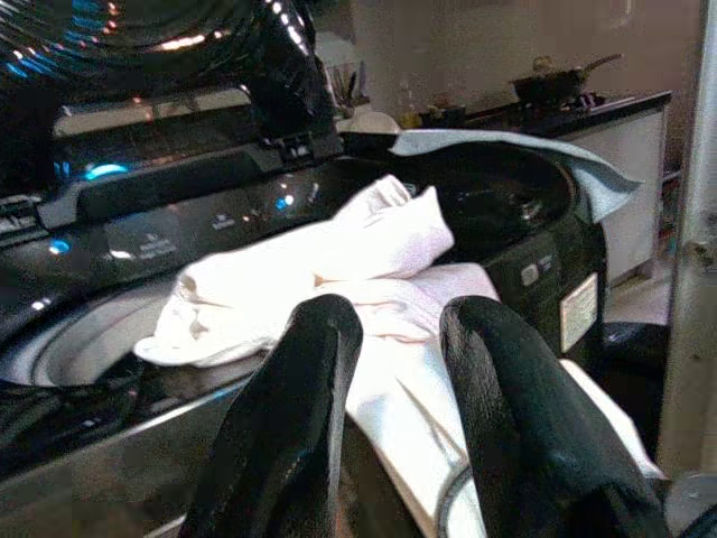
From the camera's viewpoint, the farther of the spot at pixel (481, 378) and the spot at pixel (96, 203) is the spot at pixel (96, 203).
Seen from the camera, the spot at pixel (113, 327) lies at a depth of 60.5 cm.
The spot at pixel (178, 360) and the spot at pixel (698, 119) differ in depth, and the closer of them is the spot at pixel (178, 360).
